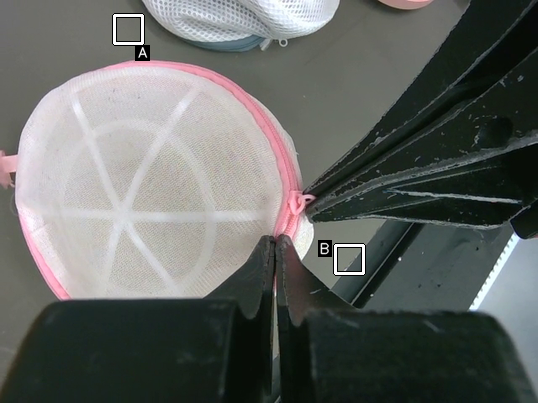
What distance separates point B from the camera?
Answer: ~337 mm
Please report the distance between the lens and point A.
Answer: ~272 mm
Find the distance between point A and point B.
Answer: ~292 mm
